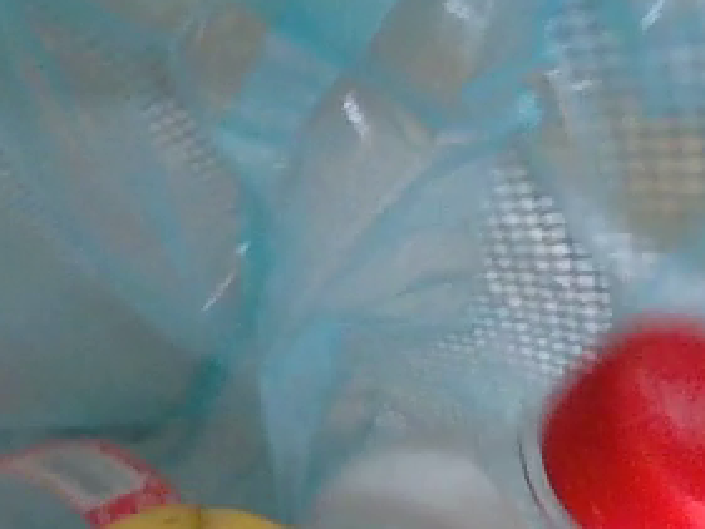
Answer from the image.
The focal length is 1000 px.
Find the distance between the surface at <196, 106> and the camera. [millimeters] 139 millimeters
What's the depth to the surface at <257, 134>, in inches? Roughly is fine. 6 inches
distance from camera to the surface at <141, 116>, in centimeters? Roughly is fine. 14 centimeters
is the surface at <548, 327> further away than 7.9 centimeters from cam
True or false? true
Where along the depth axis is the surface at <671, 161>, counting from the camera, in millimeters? 120 millimeters
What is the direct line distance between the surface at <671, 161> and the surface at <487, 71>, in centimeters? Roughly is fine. 2 centimeters
